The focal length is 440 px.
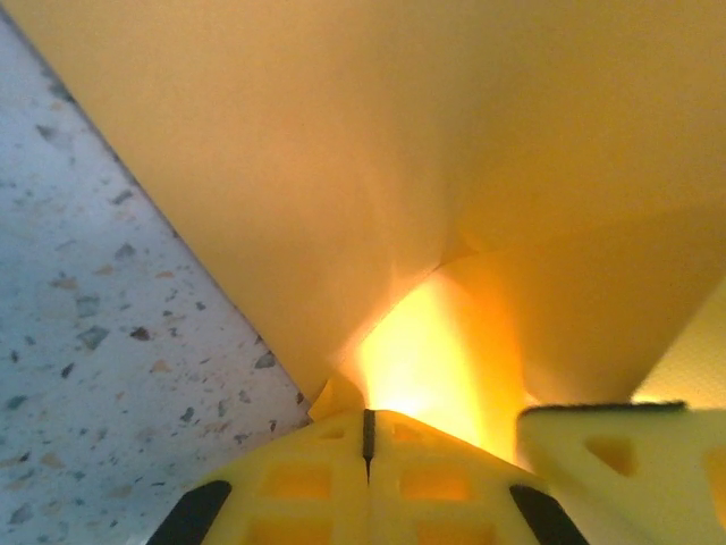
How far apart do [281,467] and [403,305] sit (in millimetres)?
36

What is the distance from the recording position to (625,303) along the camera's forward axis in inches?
2.84

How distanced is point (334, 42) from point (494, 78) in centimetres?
3.0

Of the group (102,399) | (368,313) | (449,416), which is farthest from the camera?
(449,416)

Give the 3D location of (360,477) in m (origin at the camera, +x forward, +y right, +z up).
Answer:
(0.065, 0.000, -0.030)

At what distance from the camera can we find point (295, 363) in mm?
79

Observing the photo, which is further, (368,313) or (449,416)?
(449,416)

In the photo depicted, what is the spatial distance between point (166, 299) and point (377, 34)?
4.8 centimetres

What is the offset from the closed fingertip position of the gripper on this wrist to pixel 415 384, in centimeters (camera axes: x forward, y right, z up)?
(0.2, 1.0, 1.0)

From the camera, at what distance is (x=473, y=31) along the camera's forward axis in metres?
0.070

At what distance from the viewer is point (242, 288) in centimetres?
6.8

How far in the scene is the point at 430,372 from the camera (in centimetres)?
9.6

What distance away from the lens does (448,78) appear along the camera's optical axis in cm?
7.2

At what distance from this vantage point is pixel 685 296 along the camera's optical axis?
67 millimetres

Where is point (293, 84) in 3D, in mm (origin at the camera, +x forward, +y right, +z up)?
(61, -10, 26)

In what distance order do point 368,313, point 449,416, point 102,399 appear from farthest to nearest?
point 449,416 → point 368,313 → point 102,399

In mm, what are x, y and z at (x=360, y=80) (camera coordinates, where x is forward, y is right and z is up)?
(65, 0, 28)

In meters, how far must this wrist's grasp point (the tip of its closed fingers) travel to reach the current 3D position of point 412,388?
0.013

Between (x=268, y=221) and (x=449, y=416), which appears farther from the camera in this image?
(x=449, y=416)

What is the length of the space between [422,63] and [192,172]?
0.128ft

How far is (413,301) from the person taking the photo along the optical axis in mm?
87

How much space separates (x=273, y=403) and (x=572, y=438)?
0.048 metres

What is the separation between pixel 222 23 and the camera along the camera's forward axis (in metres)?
0.054

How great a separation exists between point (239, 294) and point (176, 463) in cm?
3.0

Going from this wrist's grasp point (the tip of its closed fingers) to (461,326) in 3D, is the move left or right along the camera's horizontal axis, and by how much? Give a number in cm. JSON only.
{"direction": "right", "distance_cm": 1.9}

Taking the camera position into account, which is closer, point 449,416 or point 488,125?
point 488,125
